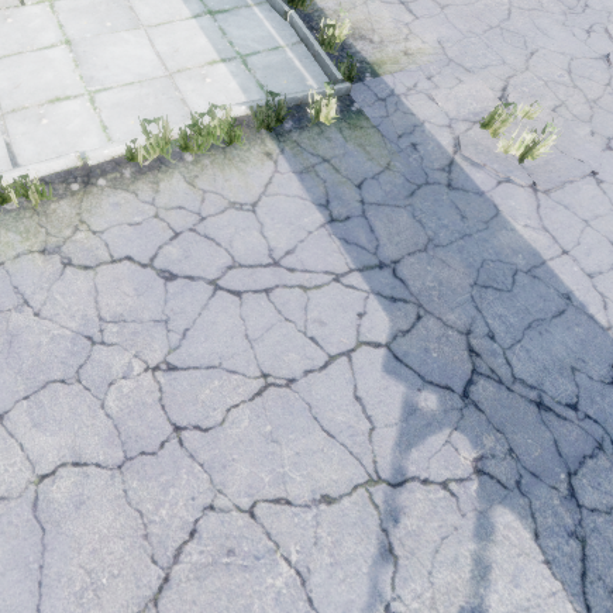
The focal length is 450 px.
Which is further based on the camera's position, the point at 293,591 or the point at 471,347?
the point at 471,347

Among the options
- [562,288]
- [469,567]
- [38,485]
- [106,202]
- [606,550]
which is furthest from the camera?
[562,288]

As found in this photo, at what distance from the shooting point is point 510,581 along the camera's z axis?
369 cm

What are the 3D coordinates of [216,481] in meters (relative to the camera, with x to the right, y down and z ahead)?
(-0.70, 1.29, 3.52)

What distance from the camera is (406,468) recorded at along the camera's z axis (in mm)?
3847

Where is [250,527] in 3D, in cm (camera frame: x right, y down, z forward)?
(-44, 157, 346)

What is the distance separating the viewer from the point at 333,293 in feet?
14.3

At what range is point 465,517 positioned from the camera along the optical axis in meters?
3.79

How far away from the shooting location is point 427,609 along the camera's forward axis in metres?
3.50

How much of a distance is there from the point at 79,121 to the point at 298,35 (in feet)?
10.5

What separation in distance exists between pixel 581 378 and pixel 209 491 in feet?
11.1

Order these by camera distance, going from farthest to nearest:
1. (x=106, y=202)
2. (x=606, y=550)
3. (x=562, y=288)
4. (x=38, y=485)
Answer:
1. (x=562, y=288)
2. (x=106, y=202)
3. (x=606, y=550)
4. (x=38, y=485)

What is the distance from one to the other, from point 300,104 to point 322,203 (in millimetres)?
1507

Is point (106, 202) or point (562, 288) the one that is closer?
point (106, 202)

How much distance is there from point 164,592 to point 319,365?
196cm

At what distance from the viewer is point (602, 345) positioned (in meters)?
4.66

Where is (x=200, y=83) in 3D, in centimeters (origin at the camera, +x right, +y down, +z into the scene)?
(-132, -277, 519)

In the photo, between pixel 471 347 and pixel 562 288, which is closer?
pixel 471 347

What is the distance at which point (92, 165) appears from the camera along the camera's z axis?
442 cm

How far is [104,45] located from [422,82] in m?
4.16

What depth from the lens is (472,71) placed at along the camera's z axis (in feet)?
20.1

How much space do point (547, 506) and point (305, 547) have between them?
1.92 meters

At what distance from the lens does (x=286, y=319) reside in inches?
163
